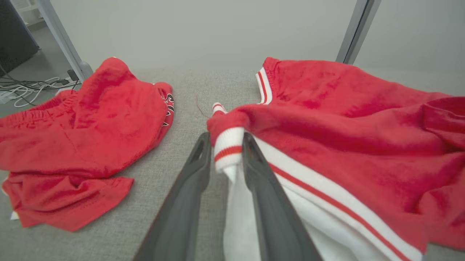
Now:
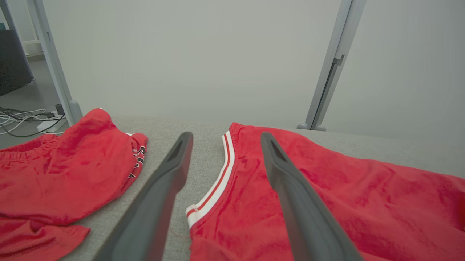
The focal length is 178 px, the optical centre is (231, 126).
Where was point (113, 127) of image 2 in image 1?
[132, 77]
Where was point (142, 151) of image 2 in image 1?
[170, 99]
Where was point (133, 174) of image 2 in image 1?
[166, 123]
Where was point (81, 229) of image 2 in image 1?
[124, 180]
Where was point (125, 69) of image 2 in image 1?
[129, 18]
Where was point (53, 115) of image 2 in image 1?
[67, 81]
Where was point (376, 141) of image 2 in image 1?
[429, 75]
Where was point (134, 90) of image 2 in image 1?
[143, 43]
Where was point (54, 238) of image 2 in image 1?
[98, 191]
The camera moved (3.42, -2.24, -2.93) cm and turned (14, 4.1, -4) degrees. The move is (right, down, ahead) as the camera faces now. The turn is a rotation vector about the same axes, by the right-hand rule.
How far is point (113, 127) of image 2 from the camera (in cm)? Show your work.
Match in image 1: (132, 77)
Lens distortion: small
Without the rotation = (132, 77) rotated by (-14, -4.1, 4) degrees = (121, 113)
Parallax in y = 113 - 127 = -14 px
Pixels from centre = 113 - 126 = -13 px
Depth = (focal length * move down - pixels from centre * move ahead) / parallax = (178 * (-2.24) - (-13) * (-2.93)) / (-14) = (-398.72 - 38.09) / (-14) = -436.81 / (-14) = 31.2 cm
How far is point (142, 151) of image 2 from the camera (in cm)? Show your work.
Match in image 1: (170, 99)
Lens distortion: small
Without the rotation = (170, 99) rotated by (-14, -4.1, 4) degrees = (157, 138)
Parallax in x = 157 - 142 = 15 px
Pixels from centre = 157 - 231 = -74 px
Depth = (focal length * move right - pixels from centre * move ahead) / parallax = (178 * 3.42 - (-74) * (-2.93)) / 15 = (608.76 - 216.82) / 15 = 391.94 / 15 = 26.1 cm
